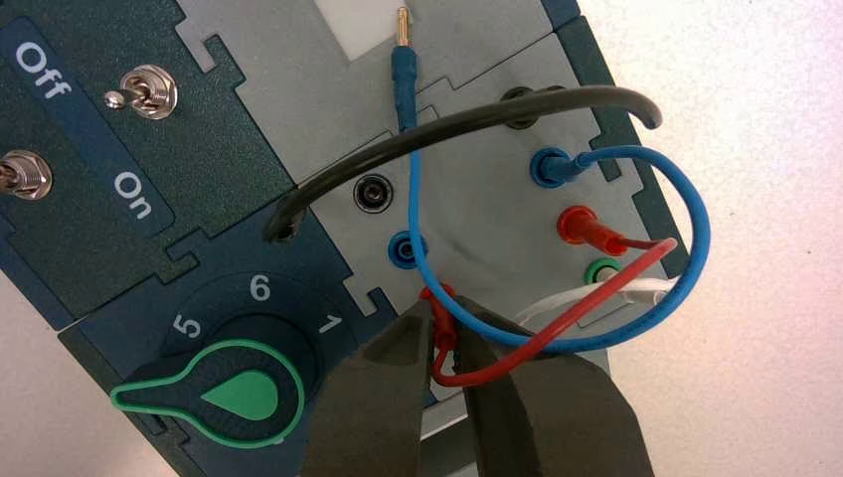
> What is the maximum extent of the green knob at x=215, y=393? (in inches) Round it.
About 2 inches.
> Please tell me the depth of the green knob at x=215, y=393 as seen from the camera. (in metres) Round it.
Depth: 0.14 metres.
